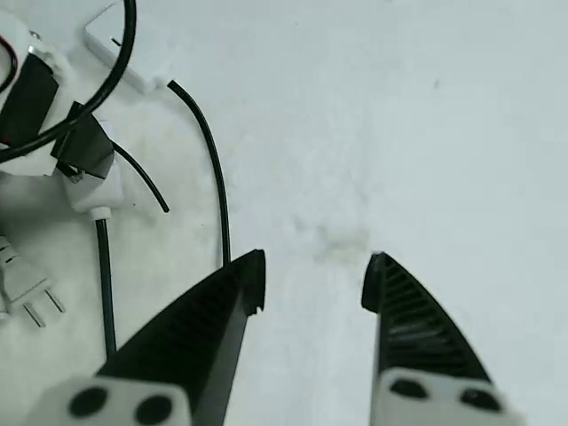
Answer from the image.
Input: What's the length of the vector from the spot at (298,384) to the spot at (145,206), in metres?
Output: About 0.142m.
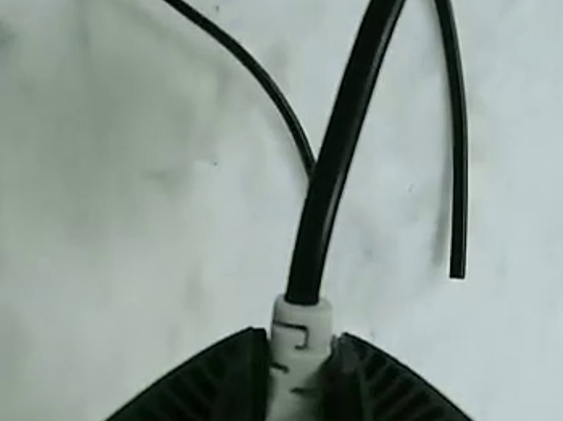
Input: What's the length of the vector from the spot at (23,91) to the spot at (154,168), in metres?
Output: About 0.046m.
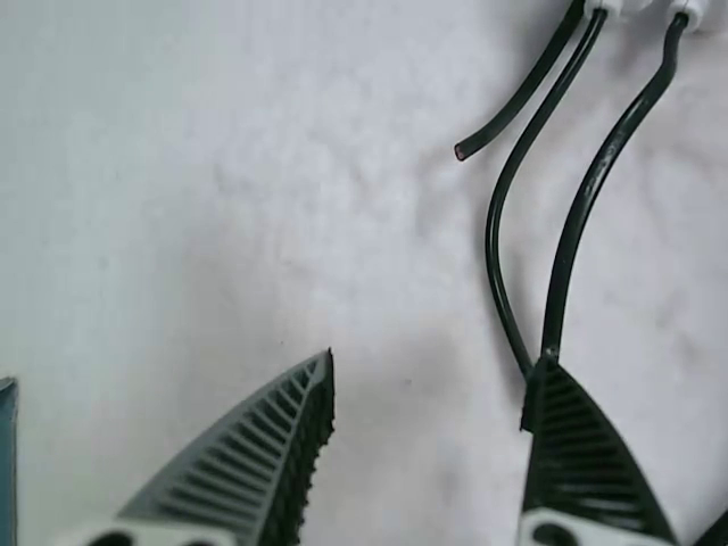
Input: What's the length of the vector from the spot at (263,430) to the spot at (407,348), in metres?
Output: About 0.065m.
